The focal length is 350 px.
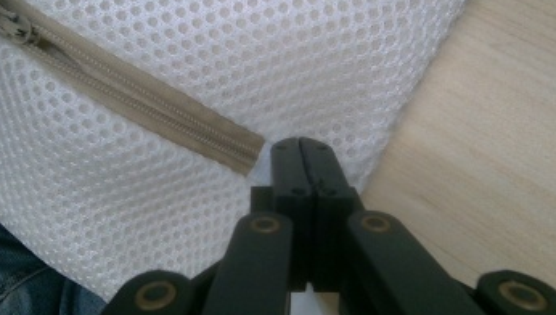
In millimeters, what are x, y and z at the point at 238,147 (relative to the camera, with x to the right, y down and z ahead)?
(-12, -3, 104)

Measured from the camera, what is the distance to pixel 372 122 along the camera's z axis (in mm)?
109

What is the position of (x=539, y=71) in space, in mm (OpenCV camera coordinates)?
(72, -24, 97)

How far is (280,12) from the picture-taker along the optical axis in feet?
0.35

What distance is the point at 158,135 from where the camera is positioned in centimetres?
11.3

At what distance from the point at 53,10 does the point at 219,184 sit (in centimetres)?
8.0

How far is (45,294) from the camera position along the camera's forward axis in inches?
8.52

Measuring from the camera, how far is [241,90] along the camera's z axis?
11.2cm

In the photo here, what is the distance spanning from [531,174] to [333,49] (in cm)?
6.5

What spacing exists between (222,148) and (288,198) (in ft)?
0.14

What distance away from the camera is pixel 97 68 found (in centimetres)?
11.1

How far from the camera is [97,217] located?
0.395ft

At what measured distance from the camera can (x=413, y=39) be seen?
0.10 m

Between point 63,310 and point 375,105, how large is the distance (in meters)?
0.23

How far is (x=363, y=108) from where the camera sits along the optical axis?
0.11 meters

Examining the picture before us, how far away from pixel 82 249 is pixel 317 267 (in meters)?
0.09

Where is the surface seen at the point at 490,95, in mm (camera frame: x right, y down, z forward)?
(60, -18, 100)

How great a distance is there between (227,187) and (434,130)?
0.06 meters

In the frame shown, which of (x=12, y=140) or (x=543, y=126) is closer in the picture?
(x=543, y=126)
